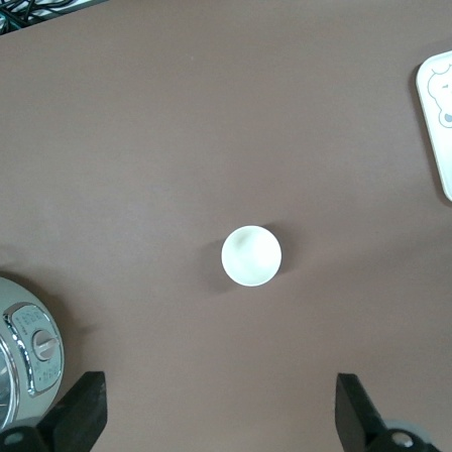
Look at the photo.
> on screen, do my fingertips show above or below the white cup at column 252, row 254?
below
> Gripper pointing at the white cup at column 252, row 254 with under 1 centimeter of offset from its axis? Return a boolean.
false
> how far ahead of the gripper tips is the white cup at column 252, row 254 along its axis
~40.0 centimeters
